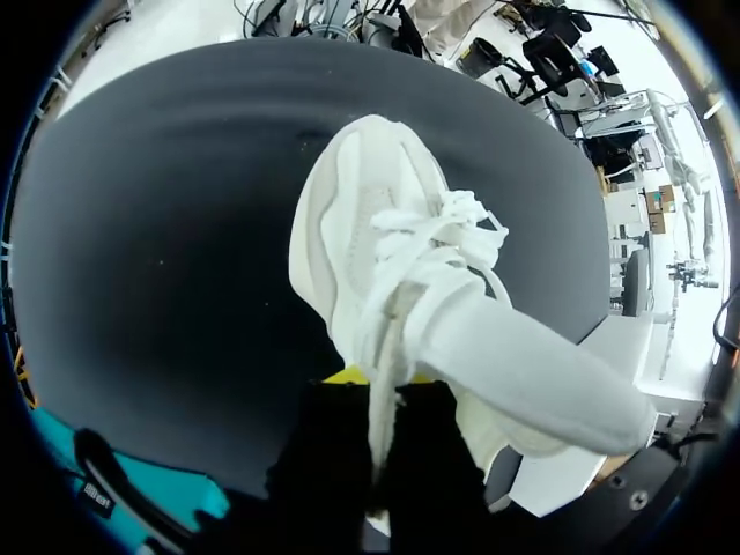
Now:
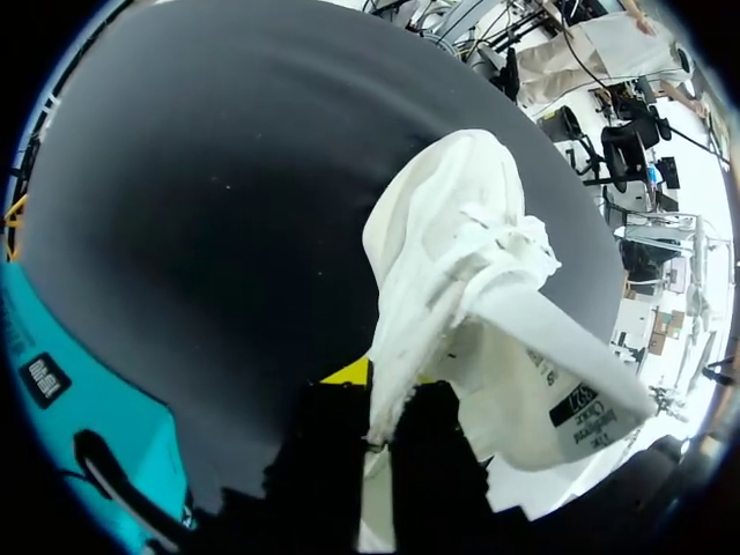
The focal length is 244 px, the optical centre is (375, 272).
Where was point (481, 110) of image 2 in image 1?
[386, 82]
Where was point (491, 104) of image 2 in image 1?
[396, 71]
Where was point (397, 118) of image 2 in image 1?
[295, 128]
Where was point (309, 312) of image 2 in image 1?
[278, 349]
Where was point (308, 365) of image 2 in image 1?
[299, 398]
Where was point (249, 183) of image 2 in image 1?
[181, 251]
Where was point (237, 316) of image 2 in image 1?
[219, 374]
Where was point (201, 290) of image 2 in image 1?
[181, 362]
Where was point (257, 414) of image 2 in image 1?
[276, 455]
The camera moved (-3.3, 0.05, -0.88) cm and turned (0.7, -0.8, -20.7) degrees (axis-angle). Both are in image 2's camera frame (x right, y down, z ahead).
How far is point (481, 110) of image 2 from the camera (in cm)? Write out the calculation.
Match in image 1: (386, 82)
Lens distortion: too large to triangulate
Depth ~ 18.8 cm
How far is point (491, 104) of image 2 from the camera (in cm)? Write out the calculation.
Match in image 1: (396, 71)
Lens distortion: too large to triangulate
Depth ~ 19.2 cm
